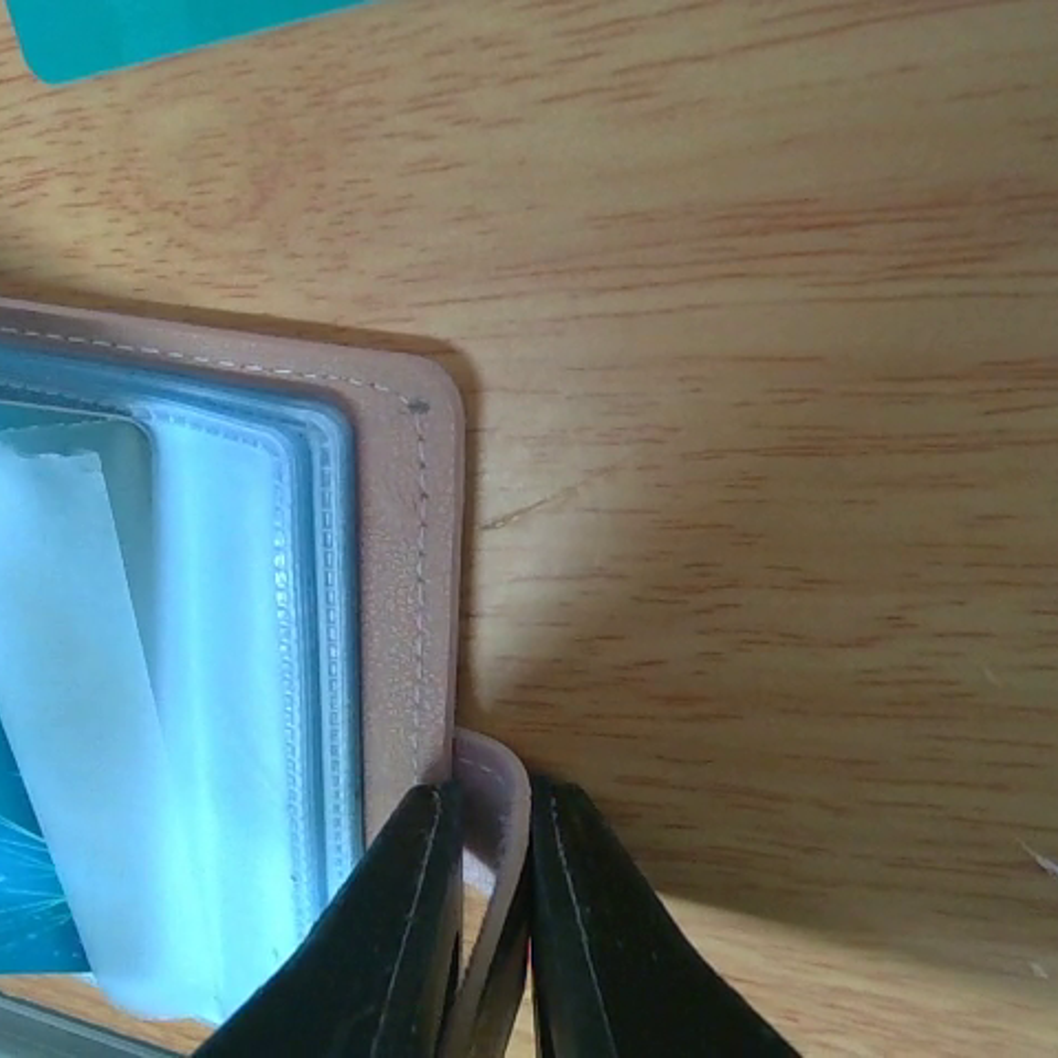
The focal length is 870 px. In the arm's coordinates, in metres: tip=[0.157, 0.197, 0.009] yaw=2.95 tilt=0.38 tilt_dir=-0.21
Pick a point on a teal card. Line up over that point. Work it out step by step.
Teal card: pixel (71, 38)
Spot straight below the gripper: (495, 830)
Offset right in the picture ~ -0.042 m
Offset up in the picture ~ 0.078 m
Picture right, in the arm's axes = (cos(yaw), sin(yaw)) = (cos(2.95), sin(2.95)) = (-0.982, 0.190)
Picture up, in the arm's axes = (-sin(yaw), cos(yaw)) = (-0.190, -0.982)
Move = offset right * picture right + offset up * picture up = -0.042 * (-0.982, 0.190) + 0.078 * (-0.190, -0.982) = (0.026, -0.085) m
Goal = tip + move = (0.157, 0.197) + (0.026, -0.085) = (0.183, 0.112) m
Length of the move = sqrt(0.026**2 + (-0.085)**2) = 0.089 m
Already lined up (within 0.02 m)? 0.089 >= 0.02, so no
